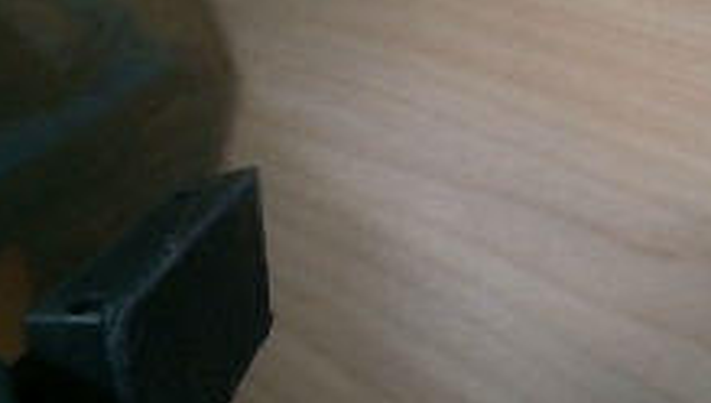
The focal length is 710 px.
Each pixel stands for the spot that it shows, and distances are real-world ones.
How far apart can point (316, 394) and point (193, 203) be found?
7.2 cm

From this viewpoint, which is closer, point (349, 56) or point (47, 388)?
point (47, 388)

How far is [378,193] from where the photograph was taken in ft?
0.56

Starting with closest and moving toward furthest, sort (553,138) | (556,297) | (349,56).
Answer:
1. (556,297)
2. (553,138)
3. (349,56)

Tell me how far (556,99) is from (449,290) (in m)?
0.06

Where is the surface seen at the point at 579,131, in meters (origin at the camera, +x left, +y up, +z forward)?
(-0.054, 0.017, 0.165)

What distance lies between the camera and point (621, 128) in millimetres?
162

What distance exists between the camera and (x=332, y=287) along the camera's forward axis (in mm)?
161

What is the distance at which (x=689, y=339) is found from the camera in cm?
13.2

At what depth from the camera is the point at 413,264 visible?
0.520 ft

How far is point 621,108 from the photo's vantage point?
16.5 centimetres

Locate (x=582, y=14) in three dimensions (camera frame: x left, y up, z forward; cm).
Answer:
(-6.2, 5.1, 18.5)

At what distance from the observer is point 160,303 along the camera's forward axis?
74 mm

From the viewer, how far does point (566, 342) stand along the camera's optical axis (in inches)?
5.47

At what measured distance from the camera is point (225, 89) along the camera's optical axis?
8.03 inches

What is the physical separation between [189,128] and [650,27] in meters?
0.12

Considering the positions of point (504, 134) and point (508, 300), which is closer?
point (508, 300)

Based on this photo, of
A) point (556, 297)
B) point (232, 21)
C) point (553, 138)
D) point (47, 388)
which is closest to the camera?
point (47, 388)

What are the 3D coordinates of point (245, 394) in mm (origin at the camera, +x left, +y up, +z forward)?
(22, -40, 153)

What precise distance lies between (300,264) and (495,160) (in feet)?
0.17

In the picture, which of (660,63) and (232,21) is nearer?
(660,63)
